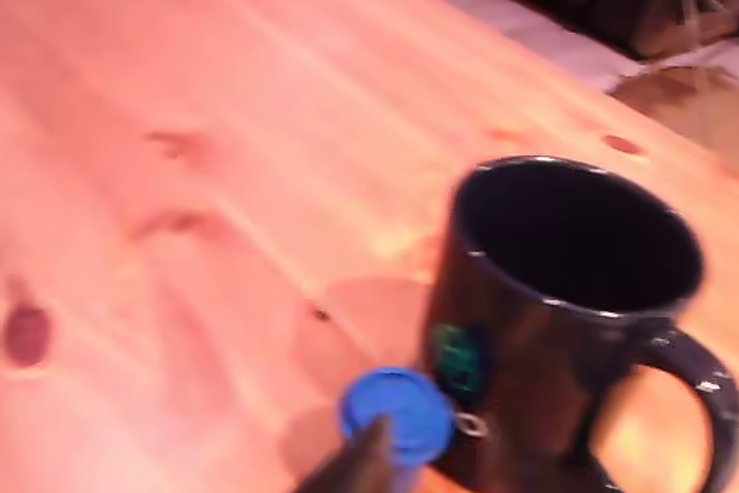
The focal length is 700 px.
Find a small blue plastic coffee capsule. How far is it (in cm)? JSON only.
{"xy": [399, 394], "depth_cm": 22.5}
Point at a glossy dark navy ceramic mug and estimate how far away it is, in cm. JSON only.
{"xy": [573, 269], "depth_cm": 28.5}
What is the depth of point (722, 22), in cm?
234.5
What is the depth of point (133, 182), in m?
0.355
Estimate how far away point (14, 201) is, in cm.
32.9
